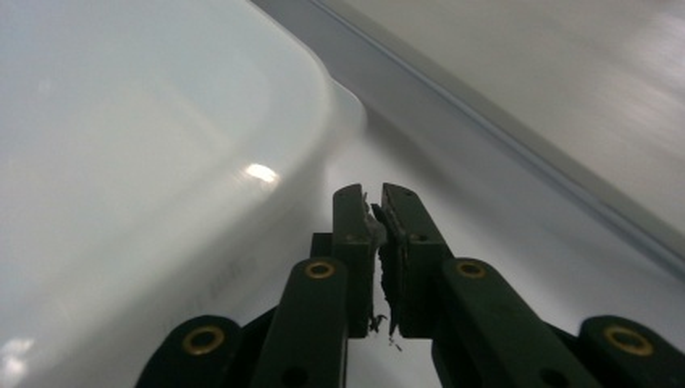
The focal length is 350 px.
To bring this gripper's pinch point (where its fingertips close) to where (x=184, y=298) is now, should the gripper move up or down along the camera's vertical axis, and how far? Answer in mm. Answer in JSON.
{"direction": "down", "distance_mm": 25}

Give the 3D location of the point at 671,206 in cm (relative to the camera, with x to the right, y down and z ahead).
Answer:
(12.1, 0.4, 12.7)

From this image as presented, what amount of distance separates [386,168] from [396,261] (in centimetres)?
7.2

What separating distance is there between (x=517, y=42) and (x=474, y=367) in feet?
0.51

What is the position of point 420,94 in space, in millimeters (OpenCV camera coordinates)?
(38, -48, 168)

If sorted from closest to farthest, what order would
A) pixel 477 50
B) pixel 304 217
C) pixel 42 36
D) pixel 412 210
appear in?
pixel 412 210
pixel 304 217
pixel 477 50
pixel 42 36

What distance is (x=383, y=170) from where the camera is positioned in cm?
14.9

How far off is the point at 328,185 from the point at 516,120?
8.2cm

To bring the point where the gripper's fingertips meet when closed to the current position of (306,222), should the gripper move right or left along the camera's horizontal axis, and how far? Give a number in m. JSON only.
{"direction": "left", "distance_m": 0.023}

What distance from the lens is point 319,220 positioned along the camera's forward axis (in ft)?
0.46

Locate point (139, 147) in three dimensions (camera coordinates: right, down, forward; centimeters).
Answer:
(-8.7, -2.0, 15.2)

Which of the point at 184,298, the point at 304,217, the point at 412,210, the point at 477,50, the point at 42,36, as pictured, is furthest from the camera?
the point at 42,36

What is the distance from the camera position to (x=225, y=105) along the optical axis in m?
0.16

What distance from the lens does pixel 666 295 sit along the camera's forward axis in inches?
5.02

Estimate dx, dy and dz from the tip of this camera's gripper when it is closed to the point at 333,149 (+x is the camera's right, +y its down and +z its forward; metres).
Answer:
(-0.012, -0.028, 0.041)

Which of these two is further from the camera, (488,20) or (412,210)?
(488,20)

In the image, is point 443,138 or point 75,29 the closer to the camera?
point 443,138

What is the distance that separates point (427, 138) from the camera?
157 millimetres

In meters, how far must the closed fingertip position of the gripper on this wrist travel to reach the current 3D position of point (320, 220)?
0.03

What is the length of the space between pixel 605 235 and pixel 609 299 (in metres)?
0.03

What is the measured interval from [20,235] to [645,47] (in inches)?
11.10

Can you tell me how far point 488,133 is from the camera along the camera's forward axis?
0.16 metres

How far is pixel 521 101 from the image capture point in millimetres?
148

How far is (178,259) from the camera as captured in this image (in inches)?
5.04

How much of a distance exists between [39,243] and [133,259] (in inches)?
1.47

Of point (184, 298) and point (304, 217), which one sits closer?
point (184, 298)

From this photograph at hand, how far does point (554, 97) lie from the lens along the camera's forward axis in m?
0.15
